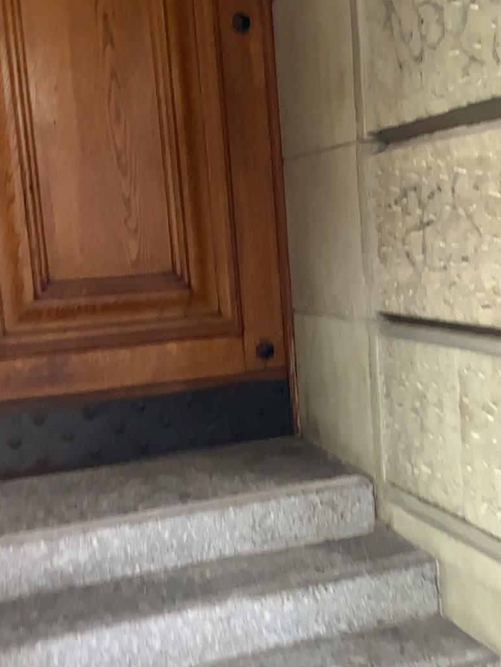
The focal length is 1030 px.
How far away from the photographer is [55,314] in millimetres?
3361

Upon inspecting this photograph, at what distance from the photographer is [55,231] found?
10.9 feet

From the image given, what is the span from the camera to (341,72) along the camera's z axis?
291 cm

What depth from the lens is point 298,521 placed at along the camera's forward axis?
2914 millimetres

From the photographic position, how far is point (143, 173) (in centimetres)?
340

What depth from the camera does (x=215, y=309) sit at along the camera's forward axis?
351 centimetres

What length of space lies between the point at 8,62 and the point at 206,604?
1.76 m

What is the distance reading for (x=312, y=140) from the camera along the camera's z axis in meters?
3.19

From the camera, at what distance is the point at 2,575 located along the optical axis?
2667mm

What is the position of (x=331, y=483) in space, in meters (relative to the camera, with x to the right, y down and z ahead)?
(0.24, 0.44, 3.02)

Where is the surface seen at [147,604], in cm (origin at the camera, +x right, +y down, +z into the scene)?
(-26, 70, 265)

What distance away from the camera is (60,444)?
3365 millimetres

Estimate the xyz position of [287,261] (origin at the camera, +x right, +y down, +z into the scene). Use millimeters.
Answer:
(132, -253, 3588)
